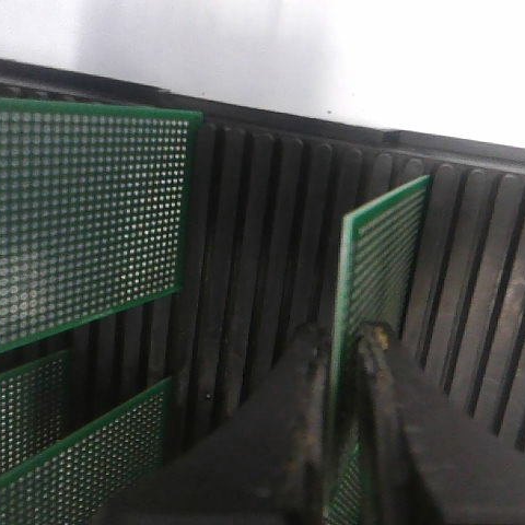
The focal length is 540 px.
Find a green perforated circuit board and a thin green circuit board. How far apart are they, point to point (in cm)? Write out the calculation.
Green perforated circuit board: at (383, 230), depth ≈ 11.9 cm
Thin green circuit board: at (89, 179), depth ≈ 13.8 cm
Gap across the image ≈ 7.5 cm
Depth gap = 13.8 − 11.9 = 1.9 cm
Total distance = √(gap across the image² + depth gap²) = √(7.5² + 1.9²) = 7.7 cm
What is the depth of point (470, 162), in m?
0.16
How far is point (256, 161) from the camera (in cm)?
16.9
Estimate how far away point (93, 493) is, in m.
0.17
